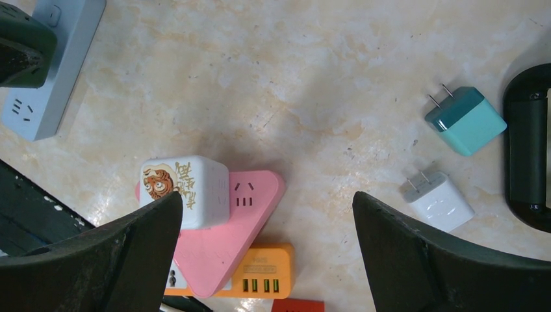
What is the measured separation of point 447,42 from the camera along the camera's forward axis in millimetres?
238

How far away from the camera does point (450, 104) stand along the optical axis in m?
0.231

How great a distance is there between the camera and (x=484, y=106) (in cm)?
22.0

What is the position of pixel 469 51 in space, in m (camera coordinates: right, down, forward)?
(0.165, -0.091, 0.237)

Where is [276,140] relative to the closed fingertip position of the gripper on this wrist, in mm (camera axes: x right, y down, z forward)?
(5, -38, 134)

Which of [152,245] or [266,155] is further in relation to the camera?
[266,155]

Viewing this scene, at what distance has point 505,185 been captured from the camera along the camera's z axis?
251 millimetres

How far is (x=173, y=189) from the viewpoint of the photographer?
21.5cm

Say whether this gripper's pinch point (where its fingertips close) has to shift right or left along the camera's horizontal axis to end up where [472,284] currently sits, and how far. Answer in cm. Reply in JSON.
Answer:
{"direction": "right", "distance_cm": 4.7}

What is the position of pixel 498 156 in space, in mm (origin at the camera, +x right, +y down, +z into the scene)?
(203, -1, 253)

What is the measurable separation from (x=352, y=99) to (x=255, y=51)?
0.103 m

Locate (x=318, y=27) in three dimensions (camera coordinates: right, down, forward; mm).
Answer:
(39, -117, 251)

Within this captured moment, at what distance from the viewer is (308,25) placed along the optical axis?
252 mm

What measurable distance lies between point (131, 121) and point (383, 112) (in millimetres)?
260

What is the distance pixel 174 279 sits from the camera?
30.3cm

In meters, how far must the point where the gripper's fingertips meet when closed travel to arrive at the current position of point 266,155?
0.141

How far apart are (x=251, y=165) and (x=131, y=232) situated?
20.2cm

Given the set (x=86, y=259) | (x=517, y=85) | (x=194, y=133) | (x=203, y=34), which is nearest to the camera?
(x=86, y=259)

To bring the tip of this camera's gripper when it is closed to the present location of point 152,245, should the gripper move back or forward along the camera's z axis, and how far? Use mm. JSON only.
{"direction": "back", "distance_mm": 39}

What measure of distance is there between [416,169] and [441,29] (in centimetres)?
12.5

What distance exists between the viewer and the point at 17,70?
0.751 feet

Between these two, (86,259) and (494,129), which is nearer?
(86,259)

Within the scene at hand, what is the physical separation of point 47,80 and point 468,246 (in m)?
0.364

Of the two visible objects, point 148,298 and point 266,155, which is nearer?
point 148,298

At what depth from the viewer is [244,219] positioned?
10.24 inches

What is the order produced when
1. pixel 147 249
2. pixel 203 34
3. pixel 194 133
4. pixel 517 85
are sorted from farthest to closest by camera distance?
pixel 194 133 → pixel 203 34 → pixel 517 85 → pixel 147 249

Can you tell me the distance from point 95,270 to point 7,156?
39.2 cm
